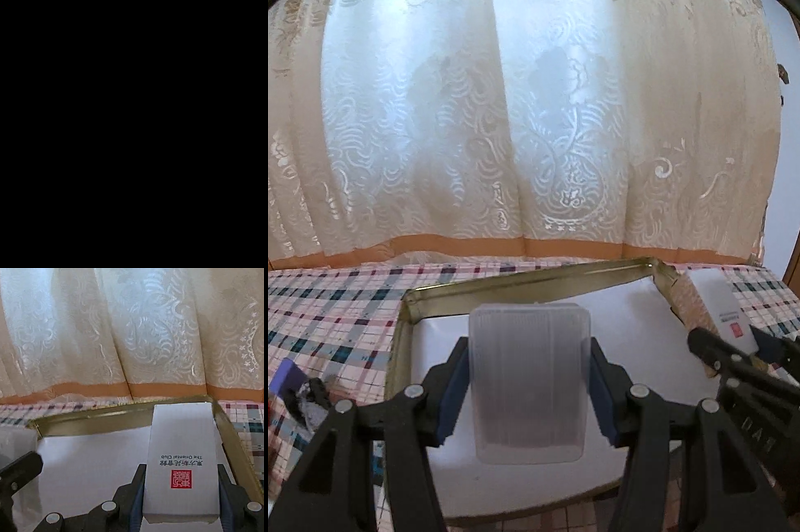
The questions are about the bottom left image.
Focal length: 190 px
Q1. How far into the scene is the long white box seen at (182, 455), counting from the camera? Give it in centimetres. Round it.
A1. 10 cm

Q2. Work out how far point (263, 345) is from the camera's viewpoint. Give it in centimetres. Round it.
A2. 23 cm

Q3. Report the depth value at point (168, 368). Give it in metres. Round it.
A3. 0.32 m

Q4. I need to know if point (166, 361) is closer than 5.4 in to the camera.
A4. no

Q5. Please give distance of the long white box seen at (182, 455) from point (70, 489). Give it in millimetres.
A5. 164 mm

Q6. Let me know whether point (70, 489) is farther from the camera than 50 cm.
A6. no

